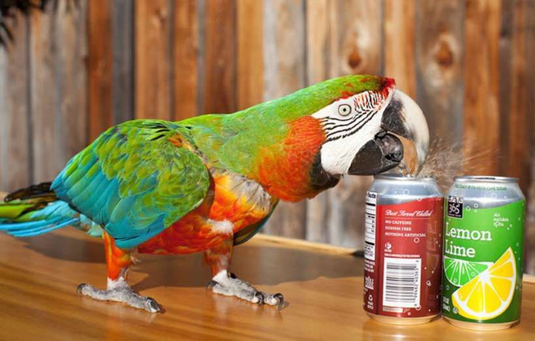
What is the depth value of the red soda can @ 403,250? Measure in centimeters. Number only.

79

What is the depth value of the can lid @ 486,179? Measure in centimeters. Number only.

78

What is the depth value of the green soda can @ 483,252? Measure in centimeters. Number only.

77

What is the depth value of the spot at 413,237? Measure in centimeters. Number only.

79

